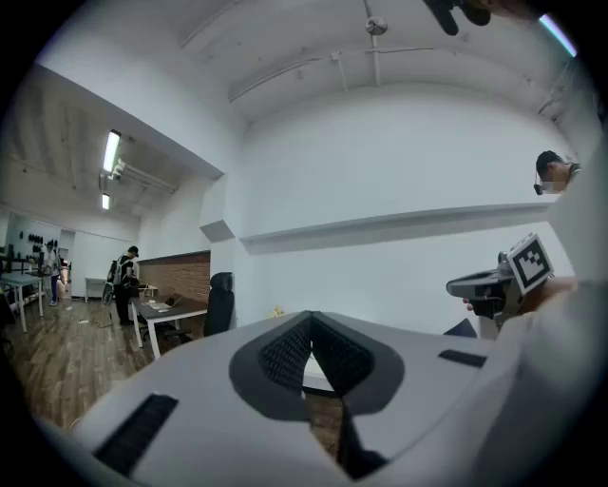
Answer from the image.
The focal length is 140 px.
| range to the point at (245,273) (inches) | 50.2 |
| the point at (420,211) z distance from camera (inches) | 30.8 |
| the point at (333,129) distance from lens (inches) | 42.5 |
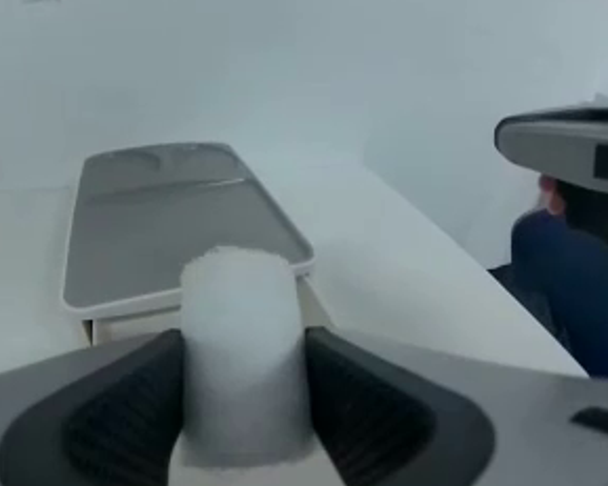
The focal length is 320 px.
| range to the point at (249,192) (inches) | 13.0 |
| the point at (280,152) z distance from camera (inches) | 20.7 |
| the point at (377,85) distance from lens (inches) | 20.5 |
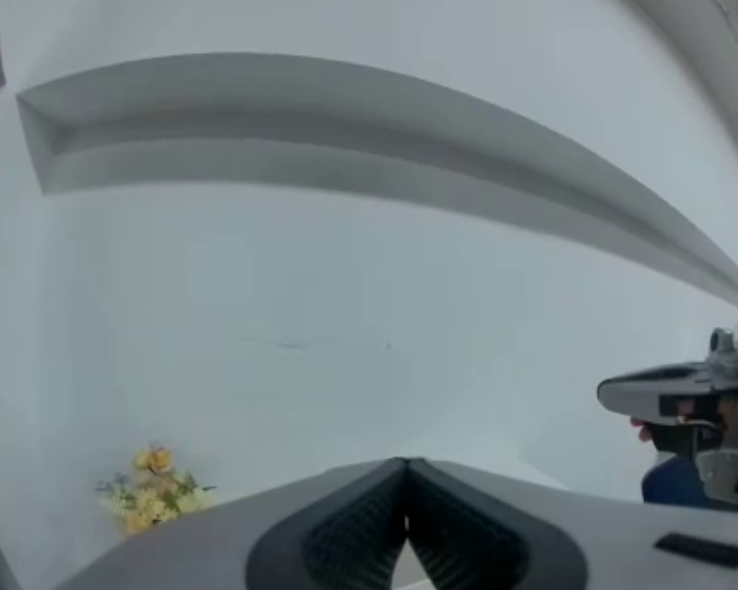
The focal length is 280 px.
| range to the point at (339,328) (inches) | 19.4 |
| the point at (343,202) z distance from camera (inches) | 20.1 |
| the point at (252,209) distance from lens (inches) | 18.8 |
